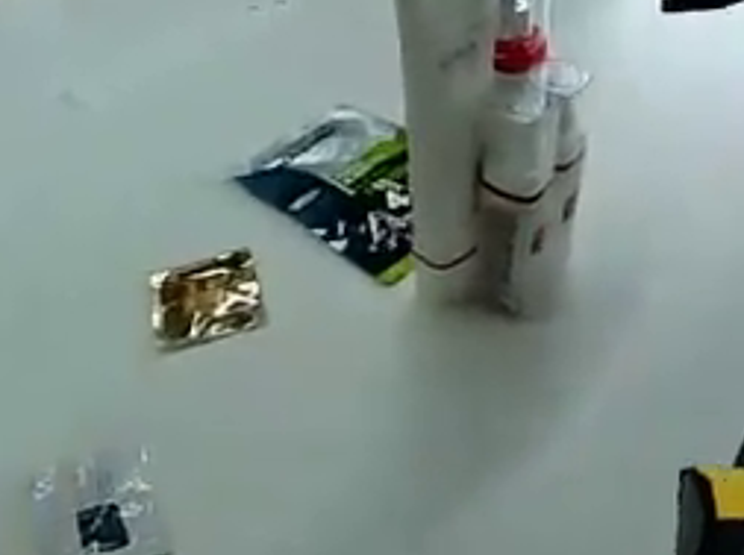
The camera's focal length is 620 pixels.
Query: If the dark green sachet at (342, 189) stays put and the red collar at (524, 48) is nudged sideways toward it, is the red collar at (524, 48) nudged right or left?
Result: left
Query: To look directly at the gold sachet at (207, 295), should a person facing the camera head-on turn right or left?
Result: right
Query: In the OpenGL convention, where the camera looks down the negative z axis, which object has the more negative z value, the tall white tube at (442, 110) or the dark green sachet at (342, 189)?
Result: the dark green sachet
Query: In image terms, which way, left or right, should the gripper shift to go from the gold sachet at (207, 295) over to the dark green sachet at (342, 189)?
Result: right
